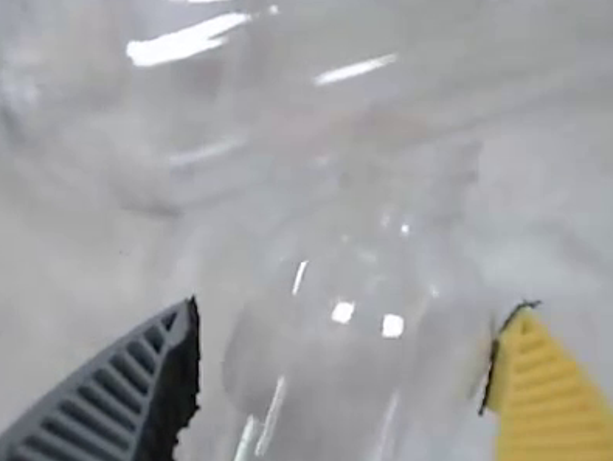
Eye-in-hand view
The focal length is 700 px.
Compute the depth of the point at [517, 121] in camera coordinates. No need to be exact. Say it as you would aloud.
Five inches
Could you estimate how far the point at [492, 22] is from the camera? No need to be exact. Say it as you would aloud.
Five inches
Distance between the point at [363, 421] and the point at [601, 272] please
No need to be exact. Say it as you would aloud.
Two inches
